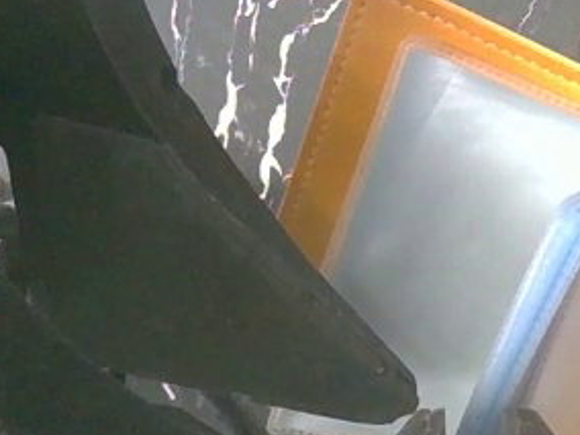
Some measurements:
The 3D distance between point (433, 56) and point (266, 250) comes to 5.0 centimeters.
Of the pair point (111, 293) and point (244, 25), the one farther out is point (244, 25).
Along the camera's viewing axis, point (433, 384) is 18.4 centimeters out.
